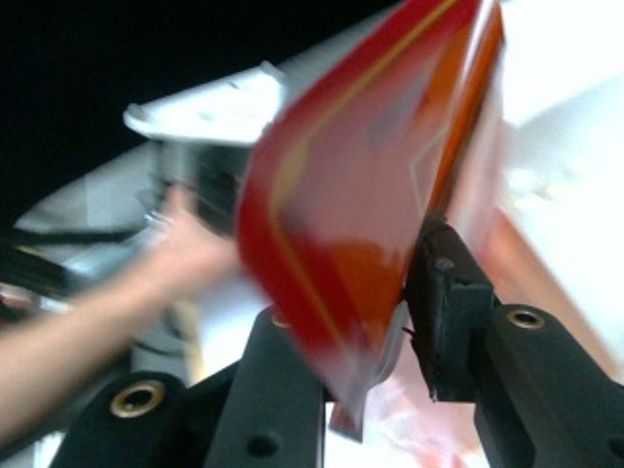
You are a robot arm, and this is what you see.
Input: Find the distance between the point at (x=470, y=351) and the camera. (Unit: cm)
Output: 7.6 centimetres.
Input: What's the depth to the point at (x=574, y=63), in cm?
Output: 33.1 centimetres.
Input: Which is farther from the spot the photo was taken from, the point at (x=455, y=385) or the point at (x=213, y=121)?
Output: The point at (x=213, y=121).
